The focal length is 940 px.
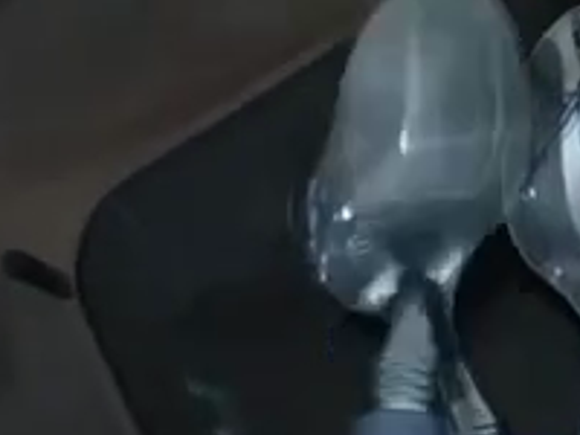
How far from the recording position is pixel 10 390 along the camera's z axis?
193 millimetres

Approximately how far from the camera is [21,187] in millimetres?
208

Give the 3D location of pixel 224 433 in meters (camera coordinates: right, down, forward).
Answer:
(-0.013, 0.042, 0.178)

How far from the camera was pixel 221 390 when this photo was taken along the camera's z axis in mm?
181

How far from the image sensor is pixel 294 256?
0.186m

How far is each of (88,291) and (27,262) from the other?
0.056 ft

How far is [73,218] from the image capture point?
0.662 ft

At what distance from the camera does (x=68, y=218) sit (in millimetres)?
202

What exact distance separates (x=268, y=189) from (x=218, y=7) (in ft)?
0.148

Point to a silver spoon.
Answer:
(392, 152)

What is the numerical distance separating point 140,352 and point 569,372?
3.28 inches

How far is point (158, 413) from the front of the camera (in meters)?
0.183

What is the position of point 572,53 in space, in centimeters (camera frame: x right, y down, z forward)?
(4.6, -2.6, 15.7)

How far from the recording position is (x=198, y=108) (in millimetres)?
204

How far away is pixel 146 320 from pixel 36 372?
0.026 meters
